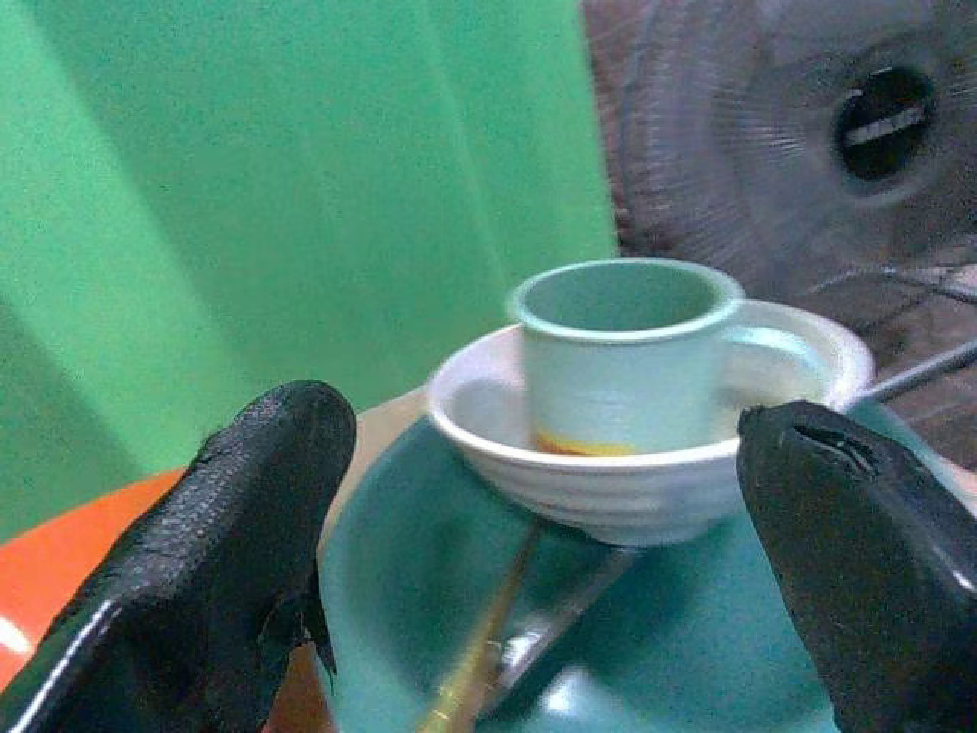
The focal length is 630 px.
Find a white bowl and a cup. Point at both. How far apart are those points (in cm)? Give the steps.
White bowl: pixel (649, 497), depth ≈ 17.8 cm
Cup: pixel (619, 313), depth ≈ 26.4 cm
Difference in the image plane ≈ 6.1 cm
Depth difference = 26.4 − 17.8 = 8.6 cm
Distance = √(difference in the image plane² + depth difference²) = √(6.1² + 8.6²) = 10.5 cm
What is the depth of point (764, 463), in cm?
9.2
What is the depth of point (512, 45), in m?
0.329
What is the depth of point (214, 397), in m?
0.352
